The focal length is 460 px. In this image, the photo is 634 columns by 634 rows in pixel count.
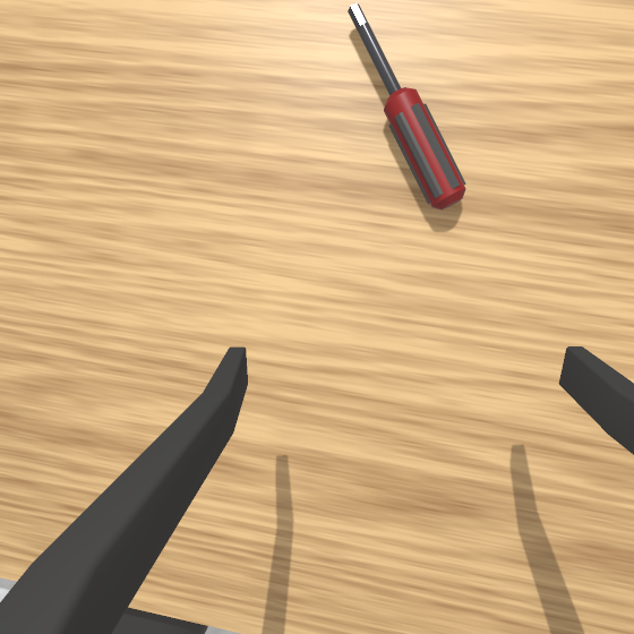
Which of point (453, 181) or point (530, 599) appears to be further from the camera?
point (530, 599)

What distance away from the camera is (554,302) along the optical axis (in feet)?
0.69

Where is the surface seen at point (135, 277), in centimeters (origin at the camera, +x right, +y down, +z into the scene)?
(-9.0, -1.9, 22.9)

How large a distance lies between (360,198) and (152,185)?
10.2 centimetres

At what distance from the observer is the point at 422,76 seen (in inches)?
8.27

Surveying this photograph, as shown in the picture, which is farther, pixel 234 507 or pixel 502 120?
pixel 234 507

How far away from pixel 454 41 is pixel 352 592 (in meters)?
0.26

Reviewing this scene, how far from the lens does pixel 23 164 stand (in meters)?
0.23

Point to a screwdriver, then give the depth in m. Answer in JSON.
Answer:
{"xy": [413, 128], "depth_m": 0.196}

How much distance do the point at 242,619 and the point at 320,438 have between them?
10.2 centimetres

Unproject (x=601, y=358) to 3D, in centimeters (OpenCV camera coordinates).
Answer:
(12.8, 1.9, 20.8)

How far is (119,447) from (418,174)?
0.20m

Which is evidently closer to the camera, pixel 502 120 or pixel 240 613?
pixel 502 120

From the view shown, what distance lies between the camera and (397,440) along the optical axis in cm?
21.9

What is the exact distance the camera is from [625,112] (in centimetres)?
20.2

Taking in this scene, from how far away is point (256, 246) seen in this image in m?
0.22

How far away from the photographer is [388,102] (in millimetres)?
198

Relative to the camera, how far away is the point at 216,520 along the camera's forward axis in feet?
0.76
